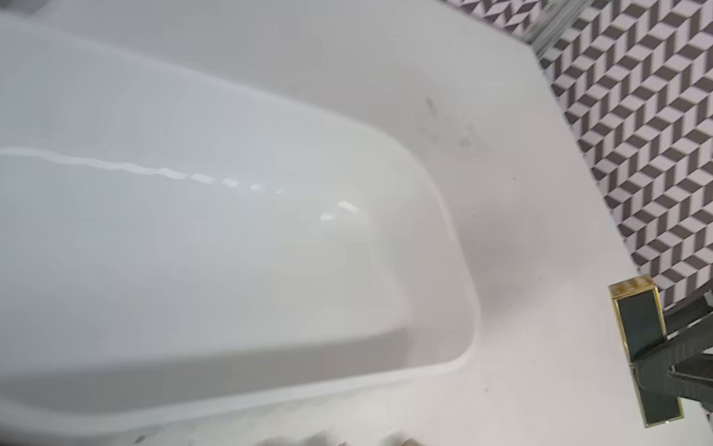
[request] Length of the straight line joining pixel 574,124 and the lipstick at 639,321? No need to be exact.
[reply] 64 cm
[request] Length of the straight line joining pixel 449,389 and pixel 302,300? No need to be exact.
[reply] 13 cm
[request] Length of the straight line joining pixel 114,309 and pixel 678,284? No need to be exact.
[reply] 69 cm
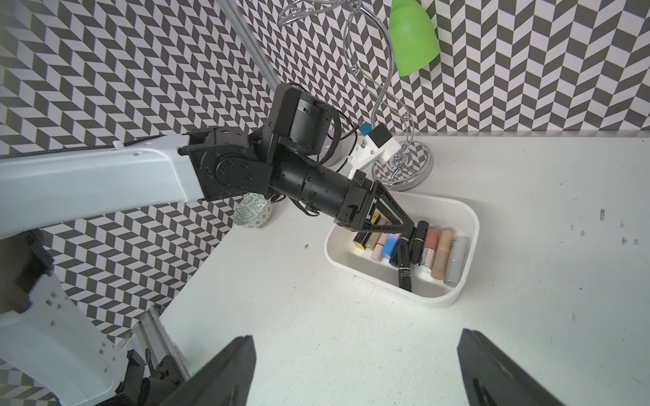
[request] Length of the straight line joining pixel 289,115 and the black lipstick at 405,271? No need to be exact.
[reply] 28 cm
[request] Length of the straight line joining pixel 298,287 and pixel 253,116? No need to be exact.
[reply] 55 cm
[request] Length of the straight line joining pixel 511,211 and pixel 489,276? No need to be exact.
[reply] 12 cm
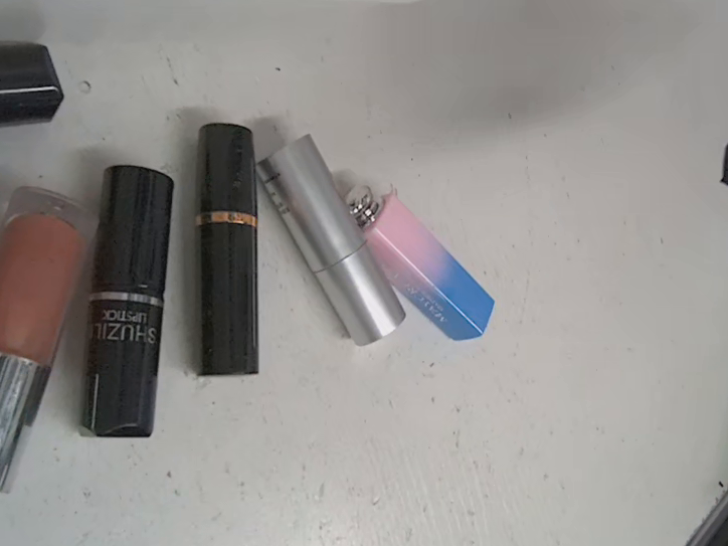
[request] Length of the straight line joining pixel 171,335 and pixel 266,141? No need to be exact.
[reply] 8 cm
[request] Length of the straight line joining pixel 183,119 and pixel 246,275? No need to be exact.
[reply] 6 cm
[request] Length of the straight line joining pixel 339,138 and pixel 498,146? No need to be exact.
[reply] 10 cm
